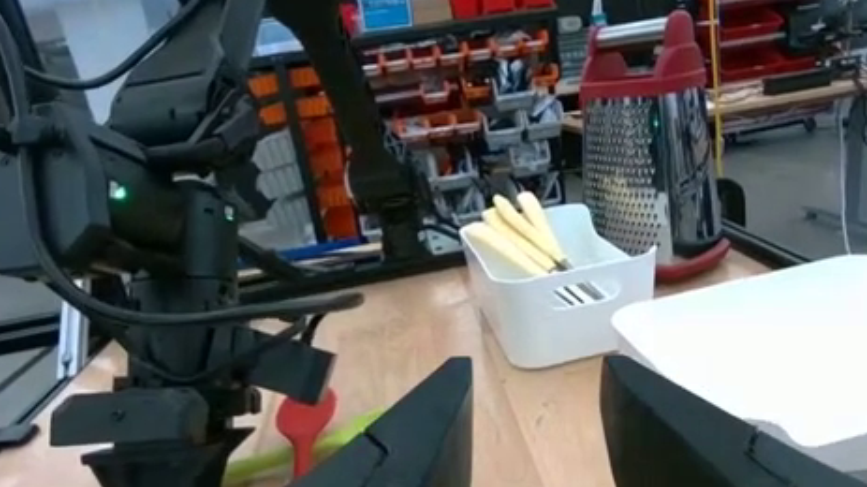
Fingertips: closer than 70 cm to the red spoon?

Yes

